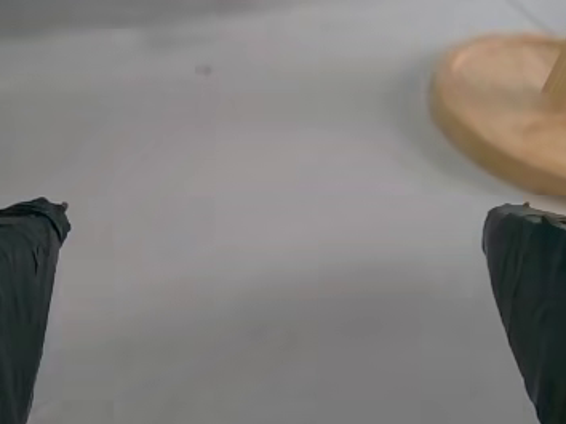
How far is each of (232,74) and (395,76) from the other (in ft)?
0.275

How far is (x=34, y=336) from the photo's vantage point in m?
0.085

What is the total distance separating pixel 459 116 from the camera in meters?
0.288

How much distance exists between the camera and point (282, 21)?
1.159ft

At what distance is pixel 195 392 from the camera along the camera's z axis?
17.9cm

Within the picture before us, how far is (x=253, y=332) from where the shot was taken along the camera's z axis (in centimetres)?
19.9

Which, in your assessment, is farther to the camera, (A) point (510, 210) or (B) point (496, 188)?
(B) point (496, 188)

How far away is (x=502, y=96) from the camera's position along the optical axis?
0.988ft

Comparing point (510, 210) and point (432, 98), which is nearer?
point (510, 210)

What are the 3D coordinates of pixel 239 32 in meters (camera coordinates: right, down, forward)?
(-0.024, -0.098, 0.340)

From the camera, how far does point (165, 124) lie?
277 millimetres

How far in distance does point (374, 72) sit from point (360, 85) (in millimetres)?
15

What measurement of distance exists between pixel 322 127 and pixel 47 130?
0.402 feet

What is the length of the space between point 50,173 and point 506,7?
11.60 inches

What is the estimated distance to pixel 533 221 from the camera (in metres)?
0.092

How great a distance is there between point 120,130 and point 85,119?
0.018m

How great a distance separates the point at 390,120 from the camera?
0.978ft

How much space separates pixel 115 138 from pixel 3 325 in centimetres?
20.3

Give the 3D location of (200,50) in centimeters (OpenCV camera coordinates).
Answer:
(-4.3, -8.4, 32.3)

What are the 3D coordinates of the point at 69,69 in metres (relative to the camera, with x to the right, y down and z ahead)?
(-0.106, -0.070, 0.300)
